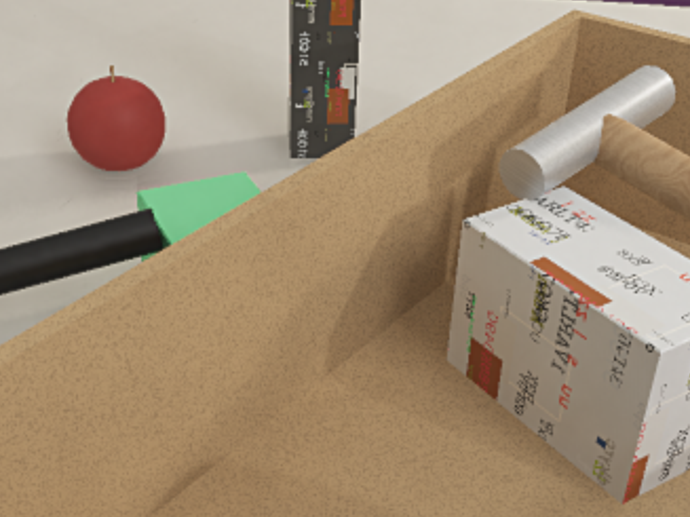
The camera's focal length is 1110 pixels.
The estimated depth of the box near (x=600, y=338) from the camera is 46.6 centimeters.
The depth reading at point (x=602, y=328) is 46.3 centimeters.
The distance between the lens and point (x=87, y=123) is 69.6 centimeters.
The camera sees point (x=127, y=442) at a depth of 43.2 centimeters.
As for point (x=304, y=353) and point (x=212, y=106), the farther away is point (x=212, y=106).
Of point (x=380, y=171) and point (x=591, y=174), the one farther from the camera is point (x=591, y=174).
